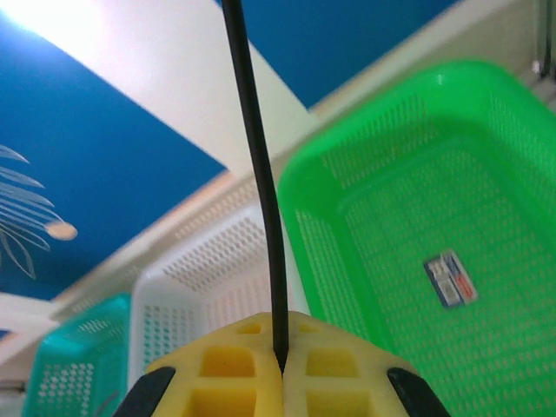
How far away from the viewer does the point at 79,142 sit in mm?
359

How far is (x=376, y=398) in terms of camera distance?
0.186 feet

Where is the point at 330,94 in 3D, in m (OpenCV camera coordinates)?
(0.061, -0.129, 0.386)

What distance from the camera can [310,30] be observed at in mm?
323

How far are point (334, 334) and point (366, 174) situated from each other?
1.250 feet

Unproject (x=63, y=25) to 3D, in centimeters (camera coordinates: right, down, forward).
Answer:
(-17.1, -14.8, 27.3)

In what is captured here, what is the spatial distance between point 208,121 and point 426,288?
0.297m

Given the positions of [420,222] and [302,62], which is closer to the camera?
[302,62]

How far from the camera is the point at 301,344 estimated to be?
0.073m

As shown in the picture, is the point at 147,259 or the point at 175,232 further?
the point at 147,259

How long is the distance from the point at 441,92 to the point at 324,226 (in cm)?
20.1

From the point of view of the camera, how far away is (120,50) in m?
0.298

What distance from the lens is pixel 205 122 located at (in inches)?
14.81

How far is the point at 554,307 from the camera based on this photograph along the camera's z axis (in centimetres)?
29.6

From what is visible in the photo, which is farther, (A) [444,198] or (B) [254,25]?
(A) [444,198]

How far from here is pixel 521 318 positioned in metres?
0.306

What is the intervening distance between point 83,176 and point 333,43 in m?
0.313
